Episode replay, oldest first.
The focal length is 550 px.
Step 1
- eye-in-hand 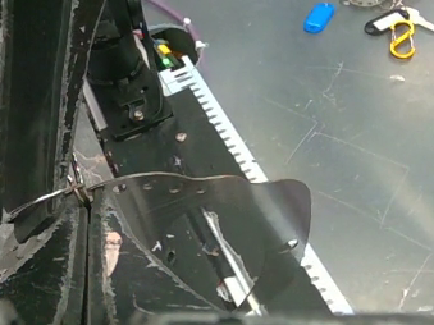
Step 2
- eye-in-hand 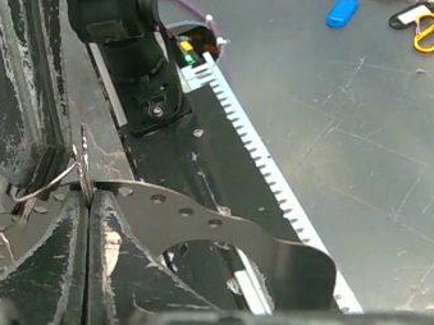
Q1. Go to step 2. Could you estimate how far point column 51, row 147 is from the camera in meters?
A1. 0.116 metres

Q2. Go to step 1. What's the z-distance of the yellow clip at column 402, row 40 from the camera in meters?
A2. 0.627 metres

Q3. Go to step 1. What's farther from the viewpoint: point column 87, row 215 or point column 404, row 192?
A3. point column 404, row 192

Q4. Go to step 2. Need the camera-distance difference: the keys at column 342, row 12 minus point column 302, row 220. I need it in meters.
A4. 0.135 metres

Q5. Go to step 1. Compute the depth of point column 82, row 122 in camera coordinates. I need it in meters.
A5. 0.604 metres

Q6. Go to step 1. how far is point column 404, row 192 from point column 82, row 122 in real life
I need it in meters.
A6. 0.326 metres

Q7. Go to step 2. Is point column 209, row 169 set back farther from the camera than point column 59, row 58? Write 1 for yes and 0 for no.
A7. 1

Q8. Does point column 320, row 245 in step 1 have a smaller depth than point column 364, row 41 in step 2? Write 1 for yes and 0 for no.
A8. 1

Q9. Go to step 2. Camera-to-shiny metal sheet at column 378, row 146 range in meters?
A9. 0.554 metres

